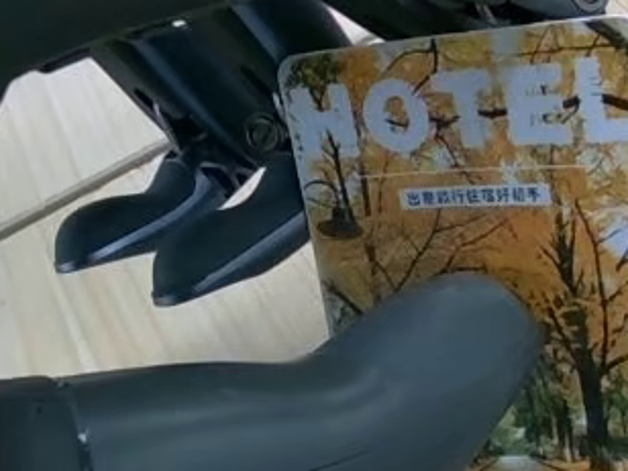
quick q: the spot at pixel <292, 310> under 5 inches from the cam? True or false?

False.

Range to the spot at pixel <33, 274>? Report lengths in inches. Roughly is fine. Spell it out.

Ten inches.

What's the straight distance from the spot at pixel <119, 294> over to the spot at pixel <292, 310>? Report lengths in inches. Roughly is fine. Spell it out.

Two inches.

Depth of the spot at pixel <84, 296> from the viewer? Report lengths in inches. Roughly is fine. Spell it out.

Nine inches.

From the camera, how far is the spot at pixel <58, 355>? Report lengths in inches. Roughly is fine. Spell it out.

Nine inches.

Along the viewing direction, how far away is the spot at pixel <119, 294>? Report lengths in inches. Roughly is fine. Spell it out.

Nine inches.

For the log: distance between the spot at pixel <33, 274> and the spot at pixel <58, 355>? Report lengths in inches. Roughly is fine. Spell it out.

One inch.

